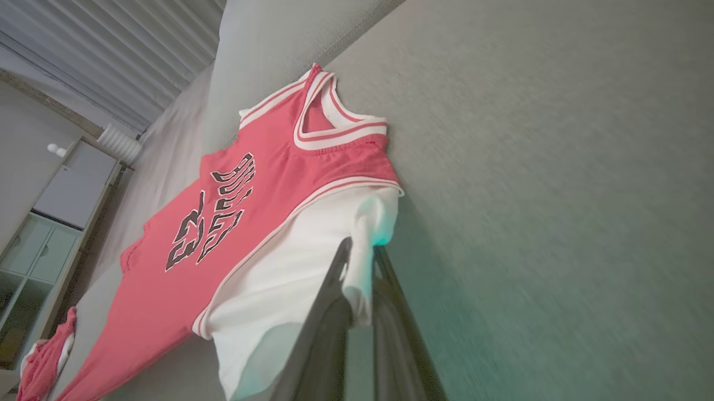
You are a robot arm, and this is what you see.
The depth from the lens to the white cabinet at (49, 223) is 179.6 cm.
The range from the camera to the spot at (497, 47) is 21.8 cm.
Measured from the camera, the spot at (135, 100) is 316.7 cm away.
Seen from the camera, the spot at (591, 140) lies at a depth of 15.1 cm.
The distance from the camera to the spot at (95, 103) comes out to 302.0 cm.
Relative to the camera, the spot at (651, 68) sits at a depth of 15.1 cm.
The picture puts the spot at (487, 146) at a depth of 18.2 cm.
